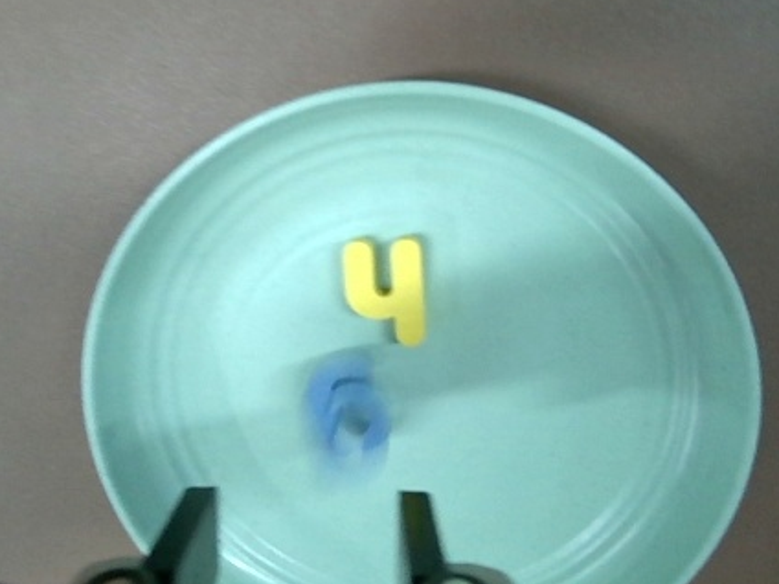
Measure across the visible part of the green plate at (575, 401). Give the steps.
Real span ≈ 19.5 cm
Edge pixels: (94, 454), (738, 289)
Span in the image = √((738 - 94)² + (454 - 289)²) = 665 px
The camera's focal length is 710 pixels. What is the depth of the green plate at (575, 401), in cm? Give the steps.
Depth = focal length · real span / span in the image = 710 · 19.5 / 665 = 20.8 cm
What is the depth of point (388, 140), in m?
0.205
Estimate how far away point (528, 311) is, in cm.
22.1
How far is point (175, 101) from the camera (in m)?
0.218
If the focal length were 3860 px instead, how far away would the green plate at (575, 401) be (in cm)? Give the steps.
Depth = focal length · real span / span in the image = 3860 · 19.5 / 665 = 113.2 cm
